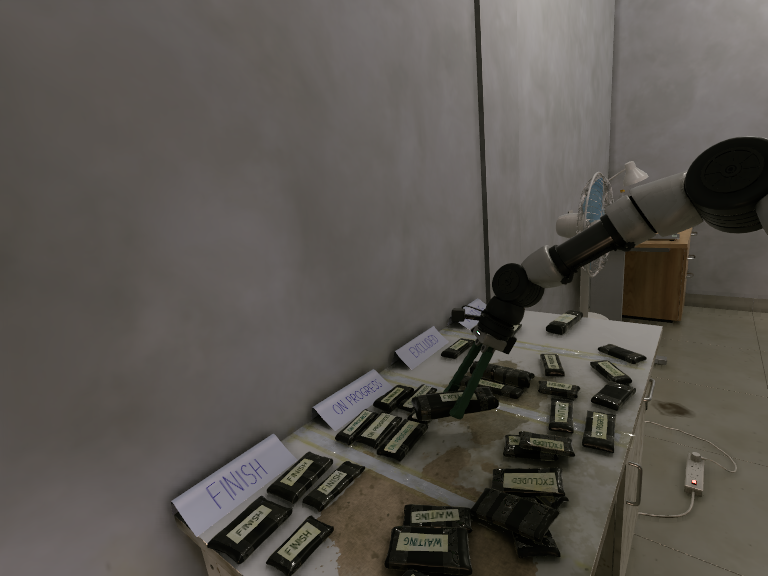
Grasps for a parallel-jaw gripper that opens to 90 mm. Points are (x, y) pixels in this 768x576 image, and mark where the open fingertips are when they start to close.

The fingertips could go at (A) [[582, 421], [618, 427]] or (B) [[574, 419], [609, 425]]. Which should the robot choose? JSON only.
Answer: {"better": "A", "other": "finger_hits_object"}

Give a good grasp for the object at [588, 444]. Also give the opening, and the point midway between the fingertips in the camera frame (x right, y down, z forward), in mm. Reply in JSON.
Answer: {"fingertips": [[579, 429], [620, 437]], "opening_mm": 70, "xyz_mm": [413, 278, 786]}

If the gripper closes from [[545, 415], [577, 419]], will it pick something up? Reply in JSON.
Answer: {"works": true}

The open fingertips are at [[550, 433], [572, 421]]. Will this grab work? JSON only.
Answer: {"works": false, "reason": "finger_hits_object"}

